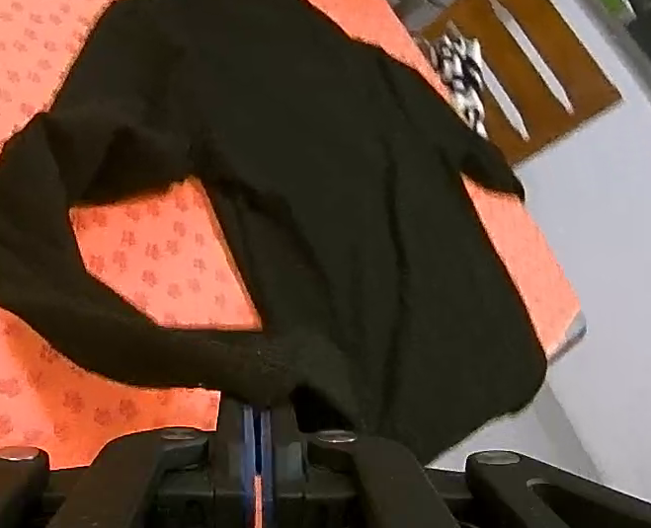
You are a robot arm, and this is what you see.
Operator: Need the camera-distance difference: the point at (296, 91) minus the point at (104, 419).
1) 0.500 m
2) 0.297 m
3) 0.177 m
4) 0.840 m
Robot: 2
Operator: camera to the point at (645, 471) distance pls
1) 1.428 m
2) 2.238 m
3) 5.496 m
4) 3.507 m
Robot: 2
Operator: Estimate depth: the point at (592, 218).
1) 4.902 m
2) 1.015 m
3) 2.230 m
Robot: 3
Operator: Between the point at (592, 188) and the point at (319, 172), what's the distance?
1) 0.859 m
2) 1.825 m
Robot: 2
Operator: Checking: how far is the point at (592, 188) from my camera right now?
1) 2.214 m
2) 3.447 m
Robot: 1
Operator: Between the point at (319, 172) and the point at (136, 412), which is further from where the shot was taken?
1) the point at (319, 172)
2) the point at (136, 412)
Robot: 1
